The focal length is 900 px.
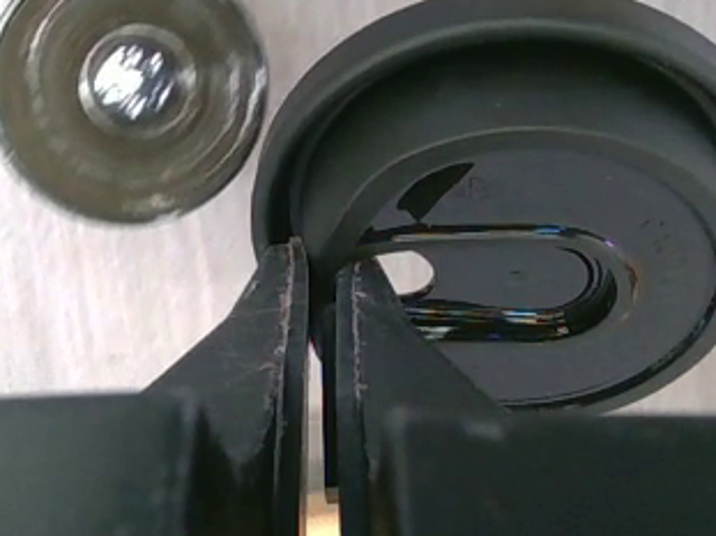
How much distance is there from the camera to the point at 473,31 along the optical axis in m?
0.123

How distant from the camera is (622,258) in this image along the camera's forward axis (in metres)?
0.139

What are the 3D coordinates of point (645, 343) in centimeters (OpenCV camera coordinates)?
(4.8, 1.2, 15.4)

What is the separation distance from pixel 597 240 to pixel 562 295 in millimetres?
16

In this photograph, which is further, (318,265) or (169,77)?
(169,77)

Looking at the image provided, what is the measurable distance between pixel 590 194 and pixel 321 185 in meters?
0.040

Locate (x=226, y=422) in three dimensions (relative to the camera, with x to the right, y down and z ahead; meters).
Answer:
(-0.011, 0.013, 0.078)

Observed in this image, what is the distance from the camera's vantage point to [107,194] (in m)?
0.283

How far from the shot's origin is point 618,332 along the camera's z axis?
0.152 m

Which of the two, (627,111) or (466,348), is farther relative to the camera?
(466,348)

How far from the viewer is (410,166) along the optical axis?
12.7 cm

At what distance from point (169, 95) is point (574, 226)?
0.173 m

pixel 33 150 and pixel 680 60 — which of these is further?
pixel 33 150

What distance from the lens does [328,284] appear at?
14.2 centimetres

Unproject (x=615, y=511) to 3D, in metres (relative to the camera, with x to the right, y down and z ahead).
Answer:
(0.009, 0.009, 0.034)

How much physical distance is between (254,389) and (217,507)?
0.118 ft

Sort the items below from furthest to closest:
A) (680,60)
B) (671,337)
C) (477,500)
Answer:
(671,337), (680,60), (477,500)

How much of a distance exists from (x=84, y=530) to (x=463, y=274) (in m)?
0.114

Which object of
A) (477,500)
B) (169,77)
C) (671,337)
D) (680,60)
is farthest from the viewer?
(169,77)

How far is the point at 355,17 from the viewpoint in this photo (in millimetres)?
384

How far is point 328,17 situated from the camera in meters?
0.381

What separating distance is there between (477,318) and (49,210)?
26.7cm

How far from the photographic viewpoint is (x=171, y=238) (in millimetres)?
389
